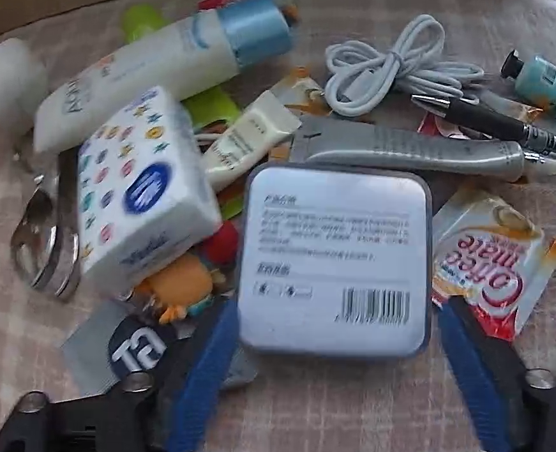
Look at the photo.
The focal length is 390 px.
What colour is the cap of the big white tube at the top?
Light blue.
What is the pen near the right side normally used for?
It's normally used for writing or drawing on paper.
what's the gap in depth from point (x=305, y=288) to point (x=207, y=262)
2.4 cm
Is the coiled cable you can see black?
No, it's white.
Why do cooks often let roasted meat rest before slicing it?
Resting helps the meat keep more of its juices when it's cut.
